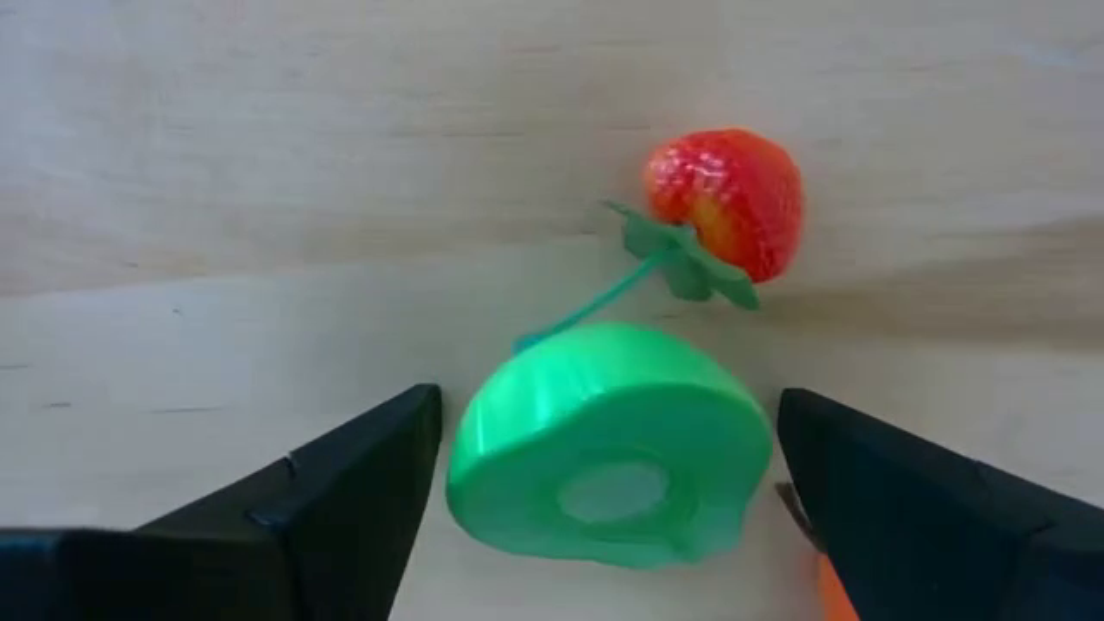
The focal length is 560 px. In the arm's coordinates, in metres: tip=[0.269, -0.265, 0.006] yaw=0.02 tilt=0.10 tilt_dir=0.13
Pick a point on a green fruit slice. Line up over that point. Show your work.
Green fruit slice: pixel (608, 444)
Going straight down, the gripper lands at: (607, 412)
Offset right in the image ≈ -0.004 m
Offset up in the image ≈ 0.007 m, ignoring height (the point only appears below the landing spot because of the viewpoint)
Image right, in the arm's axes = (cos(yaw), sin(yaw)) = (cos(0.02), sin(0.02)) = (1.000, 0.020)
Image up, in the arm's axes = (-sin(yaw), cos(yaw)) = (-0.020, 1.000)
Move = offset right × image right + offset up × image up = -0.004 × (1.000, 0.020) + 0.007 × (-0.020, 1.000) = (-0.004, 0.007) m
Target = tip + move = (0.269, -0.265) + (-0.004, 0.007) = (0.265, -0.258) m
Distance to move = √((-0.004)² + 0.007²) = 0.008 m
Lined up before the move (within 0.02 m)? 0.008 < 0.02, so yes
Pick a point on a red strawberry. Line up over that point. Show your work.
Red strawberry: pixel (728, 197)
Going straight down, the gripper lands at: (607, 412)
Offset right in the image ≈ 0.017 m
Offset up in the image ≈ 0.043 m
Image right, in the arm's axes = (cos(yaw), sin(yaw)) = (cos(0.02), sin(0.02)) = (1.000, 0.020)
Image up, in the arm's axes = (-sin(yaw), cos(yaw)) = (-0.020, 1.000)
Move = offset right × image right + offset up × image up = 0.017 × (1.000, 0.020) + 0.043 × (-0.020, 1.000) = (0.016, 0.043) m
Target = tip + move = (0.269, -0.265) + (0.016, 0.043) = (0.285, -0.222) m
Distance to move = √(0.016² + 0.043²) = 0.046 m
Lined up before the move (within 0.02 m)? 0.046 ≥ 0.02, so no
